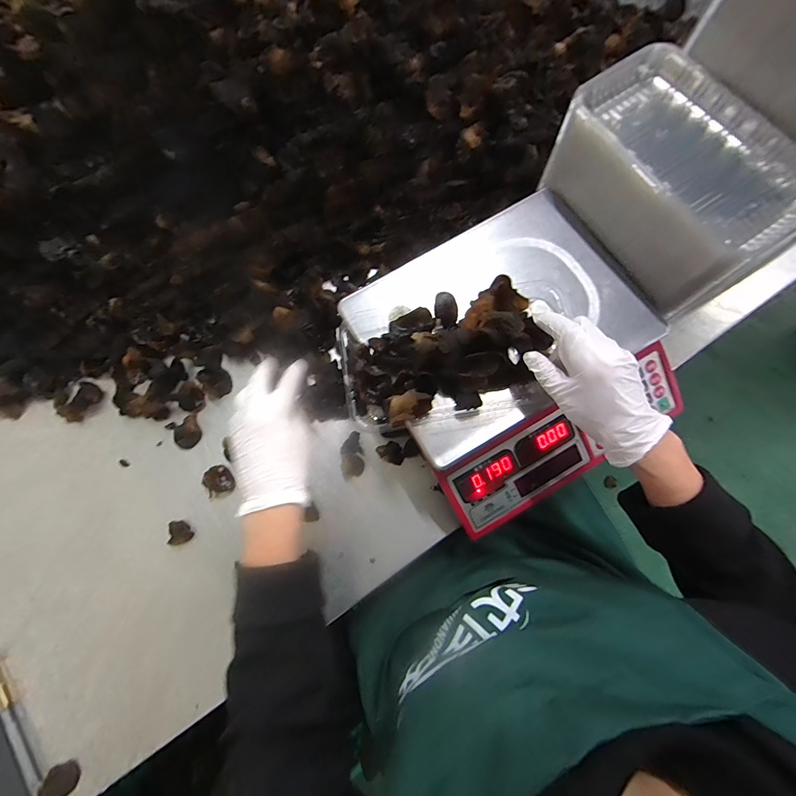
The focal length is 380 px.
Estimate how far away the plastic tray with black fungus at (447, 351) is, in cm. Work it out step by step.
Edges: (356, 407), (550, 336)
Actual span: about 20.6 cm
Span in the image = sqrt((550 - 356)^2 + (407 - 336)^2) = 207 px
Distance = focal length * actual span / span in the image = 380 * 20.6 / 207 = 37.8 cm
